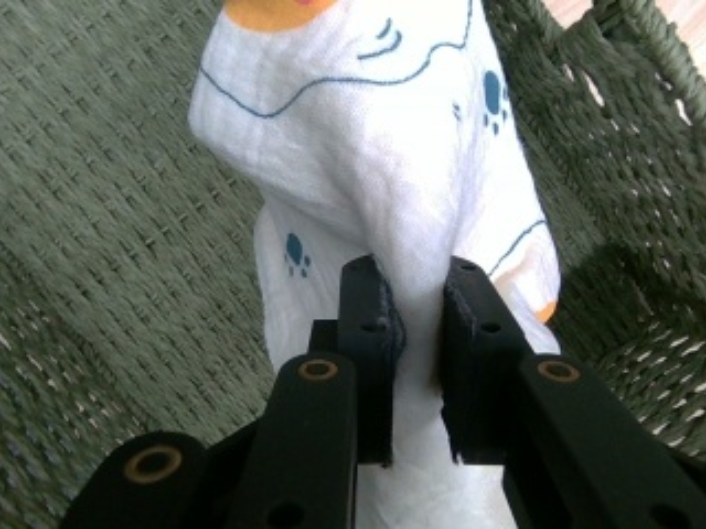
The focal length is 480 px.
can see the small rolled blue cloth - no
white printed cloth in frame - yes
